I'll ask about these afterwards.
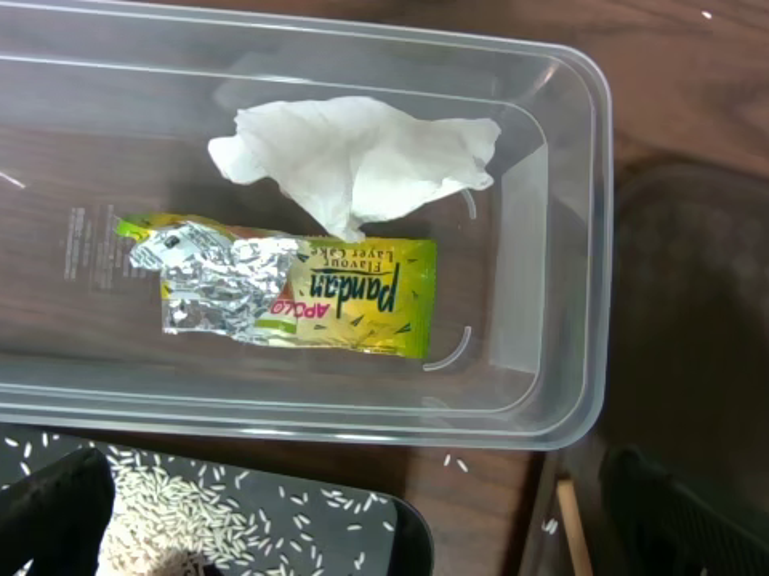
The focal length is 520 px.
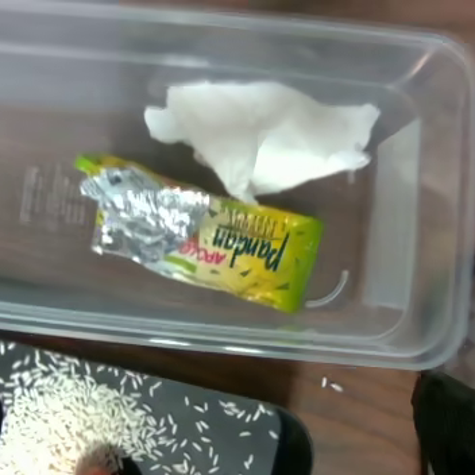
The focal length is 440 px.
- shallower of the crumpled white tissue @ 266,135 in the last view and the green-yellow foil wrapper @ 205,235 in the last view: the crumpled white tissue
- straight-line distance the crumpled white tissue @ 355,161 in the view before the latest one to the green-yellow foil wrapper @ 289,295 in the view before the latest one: 3 inches
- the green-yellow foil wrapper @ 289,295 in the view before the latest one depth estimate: 9 inches
